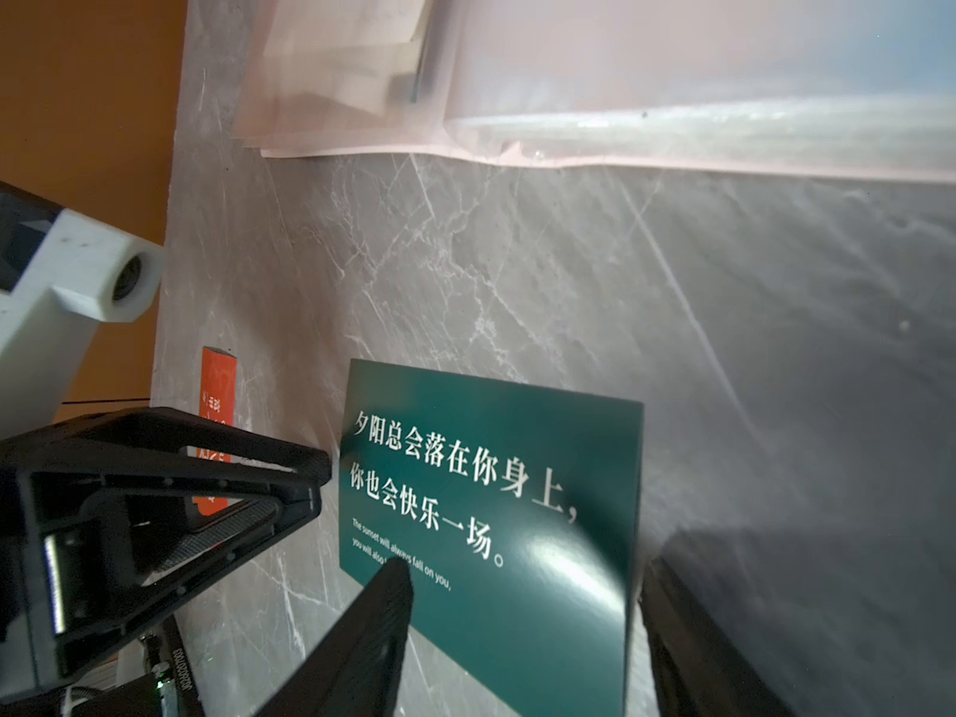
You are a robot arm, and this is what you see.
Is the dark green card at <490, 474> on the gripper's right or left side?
Left
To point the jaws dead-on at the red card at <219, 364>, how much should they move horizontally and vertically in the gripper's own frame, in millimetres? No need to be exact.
Left 239 mm; down 61 mm
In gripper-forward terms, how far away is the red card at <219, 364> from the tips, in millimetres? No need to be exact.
Approximately 211 mm
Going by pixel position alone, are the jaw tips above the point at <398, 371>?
No
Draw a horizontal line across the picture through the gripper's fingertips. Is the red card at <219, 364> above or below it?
Above
